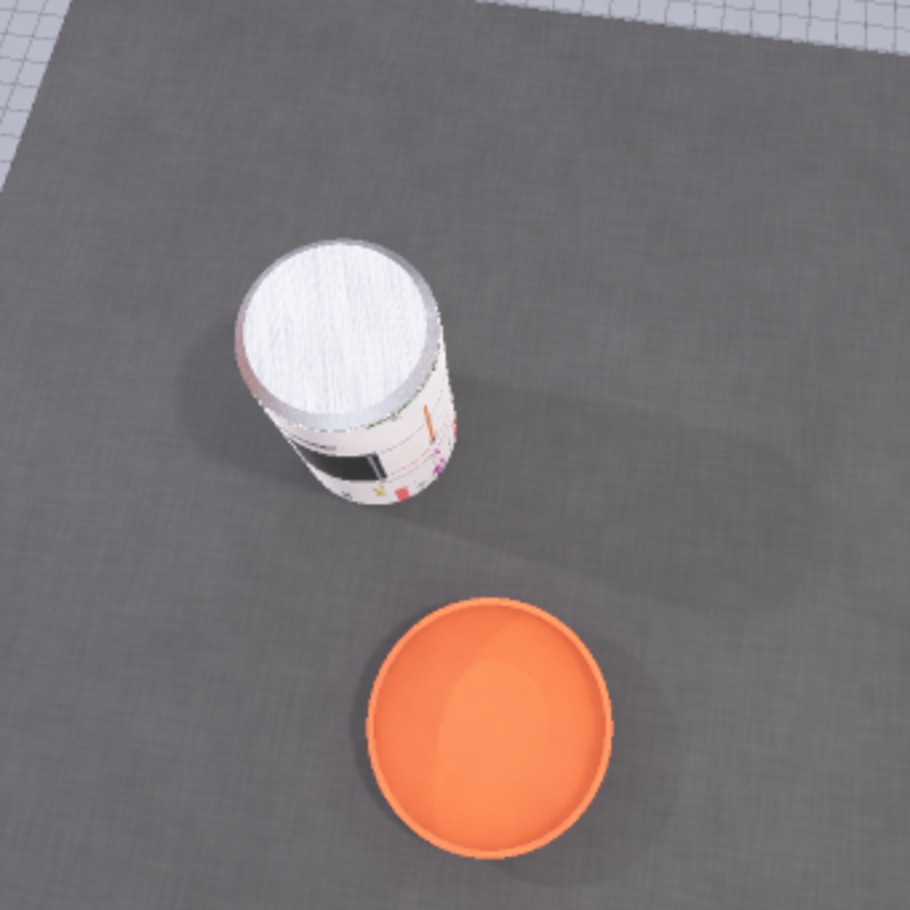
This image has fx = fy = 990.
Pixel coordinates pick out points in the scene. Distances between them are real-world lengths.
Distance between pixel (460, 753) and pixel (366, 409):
16cm
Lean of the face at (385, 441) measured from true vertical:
0°
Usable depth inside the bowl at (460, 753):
2cm
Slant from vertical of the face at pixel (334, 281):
90°
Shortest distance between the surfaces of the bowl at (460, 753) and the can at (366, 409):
5cm
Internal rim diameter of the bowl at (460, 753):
9cm
